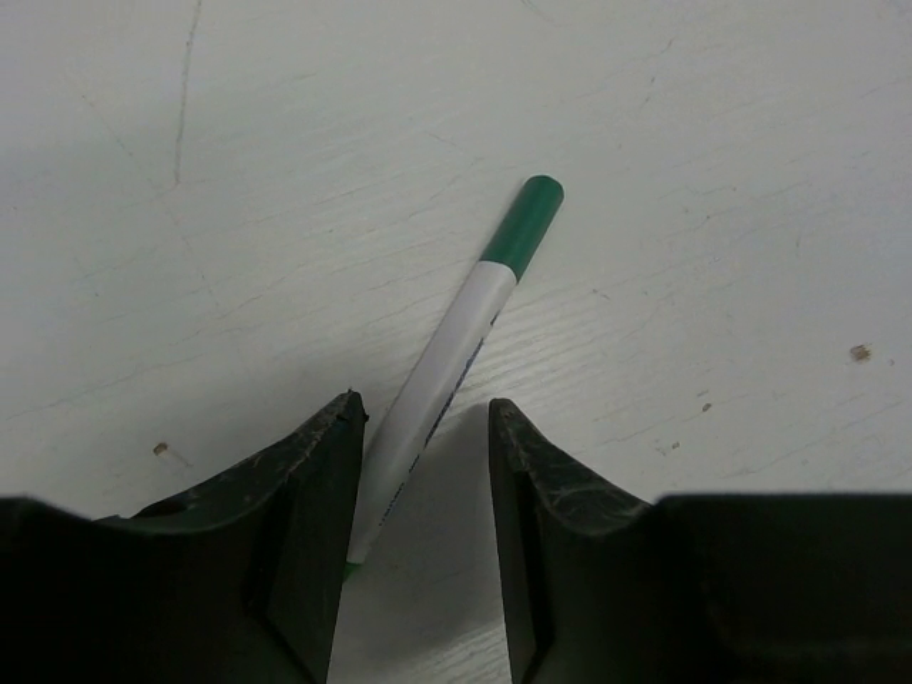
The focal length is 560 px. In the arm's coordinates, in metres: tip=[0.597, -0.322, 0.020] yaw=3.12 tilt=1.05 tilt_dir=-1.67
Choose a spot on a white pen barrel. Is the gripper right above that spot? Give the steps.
White pen barrel: at (419, 406)
Where the gripper would land: (423, 411)
Error right in the picture ≈ -0.001 m
Error up in the picture ≈ 0.001 m
Picture right, in the arm's axes = (cos(yaw), sin(yaw)) = (cos(3.12), sin(3.12)) = (-1.000, 0.022)
Picture up, in the arm's axes = (-sin(yaw), cos(yaw)) = (-0.022, -1.000)
Move = error right × picture right + error up × picture up = -0.001 × (-1.000, 0.022) + 0.001 × (-0.022, -1.000) = (0.001, -0.001) m
Target = tip + move = (0.597, -0.322) + (0.001, -0.001) = (0.598, -0.323) m
Distance to move = √(0.001² + (-0.001)²) = 0.001 m
Lined up (within 0.02 m)? 0.001 < 0.02, so yes
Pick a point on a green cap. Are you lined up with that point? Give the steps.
Green cap: at (510, 248)
Where the gripper would land: (423, 411)
Error right in the picture ≈ 0.023 m
Error up in the picture ≈ 0.045 m
Picture right, in the arm's axes = (cos(yaw), sin(yaw)) = (cos(3.12), sin(3.12)) = (-1.000, 0.022)
Picture up, in the arm's axes = (-sin(yaw), cos(yaw)) = (-0.022, -1.000)
Move = error right × picture right + error up × picture up = 0.023 × (-1.000, 0.022) + 0.045 × (-0.022, -1.000) = (-0.024, -0.044) m
Target = tip + move = (0.597, -0.322) + (-0.024, -0.044) = (0.573, -0.366) m
Distance to move = √((-0.024)² + (-0.044)²) = 0.050 m
Lined up (within 0.02 m)? 0.050 ≥ 0.02, so no
